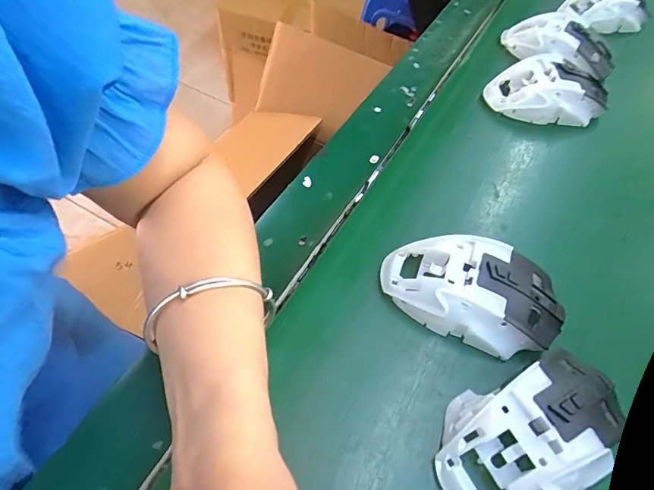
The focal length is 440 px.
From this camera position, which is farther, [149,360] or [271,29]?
[271,29]

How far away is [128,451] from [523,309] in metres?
0.241

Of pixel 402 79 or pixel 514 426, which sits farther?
pixel 402 79

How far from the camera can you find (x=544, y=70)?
409 mm

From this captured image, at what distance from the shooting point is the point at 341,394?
0.266m

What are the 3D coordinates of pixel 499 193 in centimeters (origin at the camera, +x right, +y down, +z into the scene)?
(14.1, -4.2, 36.2)

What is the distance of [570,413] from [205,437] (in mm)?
182

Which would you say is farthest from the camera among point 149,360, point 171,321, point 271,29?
point 271,29

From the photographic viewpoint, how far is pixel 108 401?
0.799 ft

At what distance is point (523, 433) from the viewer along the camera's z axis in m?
0.229

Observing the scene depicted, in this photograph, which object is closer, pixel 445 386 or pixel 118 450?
pixel 118 450

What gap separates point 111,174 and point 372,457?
0.677 ft

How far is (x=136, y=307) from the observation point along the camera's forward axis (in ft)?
2.116

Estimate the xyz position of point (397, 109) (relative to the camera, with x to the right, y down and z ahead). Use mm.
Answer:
(66, -126, 412)

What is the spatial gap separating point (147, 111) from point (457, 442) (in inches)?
9.47

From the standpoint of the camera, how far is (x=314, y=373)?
0.274 metres

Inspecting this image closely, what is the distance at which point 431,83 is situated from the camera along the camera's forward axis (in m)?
0.439

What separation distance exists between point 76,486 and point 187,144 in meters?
0.198

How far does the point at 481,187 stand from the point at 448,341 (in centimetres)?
14.2

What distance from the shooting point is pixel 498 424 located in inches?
9.11

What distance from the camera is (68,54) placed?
0.166 metres

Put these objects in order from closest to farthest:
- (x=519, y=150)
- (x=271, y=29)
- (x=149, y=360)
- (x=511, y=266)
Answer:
(x=149, y=360) → (x=511, y=266) → (x=519, y=150) → (x=271, y=29)

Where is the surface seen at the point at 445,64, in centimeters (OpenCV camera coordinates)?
(12.3, -18.7, 45.9)
